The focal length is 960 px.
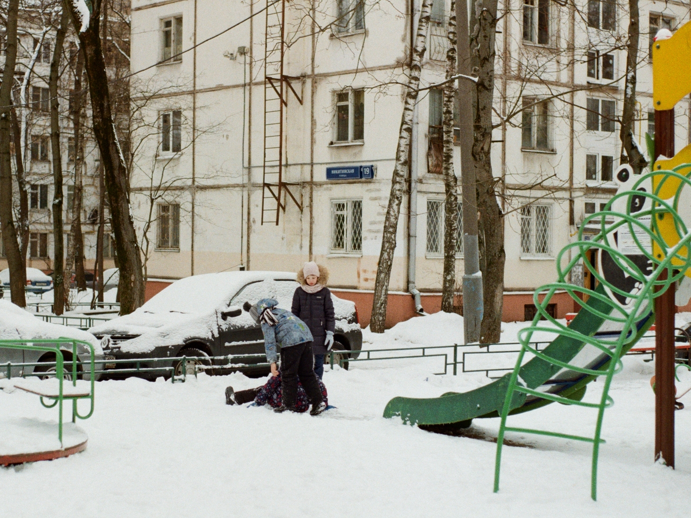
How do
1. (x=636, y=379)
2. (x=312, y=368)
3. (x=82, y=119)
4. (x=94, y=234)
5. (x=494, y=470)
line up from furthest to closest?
1. (x=94, y=234)
2. (x=82, y=119)
3. (x=636, y=379)
4. (x=312, y=368)
5. (x=494, y=470)

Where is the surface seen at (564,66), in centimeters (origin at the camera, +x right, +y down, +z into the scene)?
(560, -492, 2498)

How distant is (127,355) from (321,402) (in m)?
3.80

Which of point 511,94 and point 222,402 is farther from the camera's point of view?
point 511,94

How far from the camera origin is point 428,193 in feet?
83.2

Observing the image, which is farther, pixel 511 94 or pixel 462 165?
pixel 511 94

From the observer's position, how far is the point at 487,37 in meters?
15.4

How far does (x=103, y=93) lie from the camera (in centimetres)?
1541

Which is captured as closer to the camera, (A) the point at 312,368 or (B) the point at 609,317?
(B) the point at 609,317

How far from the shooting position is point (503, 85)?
88.3 feet

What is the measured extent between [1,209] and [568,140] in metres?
16.4

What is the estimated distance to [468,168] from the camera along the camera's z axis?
52.5 ft

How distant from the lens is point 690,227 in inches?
309

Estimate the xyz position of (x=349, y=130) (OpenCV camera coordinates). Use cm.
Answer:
(11, -347, 2612)

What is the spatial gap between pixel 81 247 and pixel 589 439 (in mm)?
31760

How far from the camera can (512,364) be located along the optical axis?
15.1m

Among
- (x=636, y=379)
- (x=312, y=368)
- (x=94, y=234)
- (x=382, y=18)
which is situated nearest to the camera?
(x=312, y=368)

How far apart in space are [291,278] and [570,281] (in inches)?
533

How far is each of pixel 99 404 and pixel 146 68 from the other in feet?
72.3

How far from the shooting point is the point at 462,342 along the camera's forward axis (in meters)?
20.0

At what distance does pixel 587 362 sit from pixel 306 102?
19.8 meters

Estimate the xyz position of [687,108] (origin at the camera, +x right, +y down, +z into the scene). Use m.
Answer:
(10.87, -4.78, 31.24)

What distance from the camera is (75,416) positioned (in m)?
8.37
